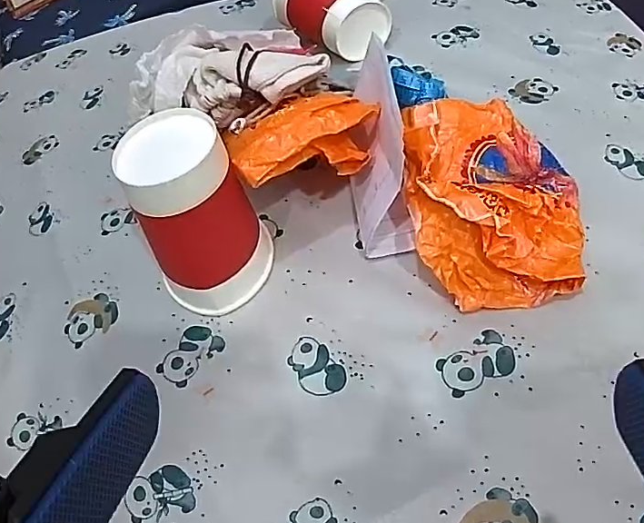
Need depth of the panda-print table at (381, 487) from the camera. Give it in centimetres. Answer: 21.5 cm.
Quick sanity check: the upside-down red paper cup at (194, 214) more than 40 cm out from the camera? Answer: No.
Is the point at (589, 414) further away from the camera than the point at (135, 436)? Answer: Yes.
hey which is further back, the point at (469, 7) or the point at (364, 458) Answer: The point at (469, 7).
